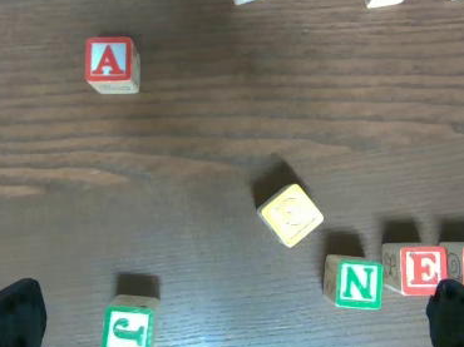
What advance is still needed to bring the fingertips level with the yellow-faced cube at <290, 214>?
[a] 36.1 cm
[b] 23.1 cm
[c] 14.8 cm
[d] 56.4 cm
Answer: [c] 14.8 cm
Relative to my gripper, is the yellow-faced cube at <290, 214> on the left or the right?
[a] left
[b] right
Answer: [b] right
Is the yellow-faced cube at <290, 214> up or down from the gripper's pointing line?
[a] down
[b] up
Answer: [a] down
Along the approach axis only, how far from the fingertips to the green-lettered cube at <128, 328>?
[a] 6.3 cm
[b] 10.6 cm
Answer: [b] 10.6 cm
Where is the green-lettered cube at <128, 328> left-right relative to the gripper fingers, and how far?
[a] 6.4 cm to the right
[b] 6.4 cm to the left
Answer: [b] 6.4 cm to the left
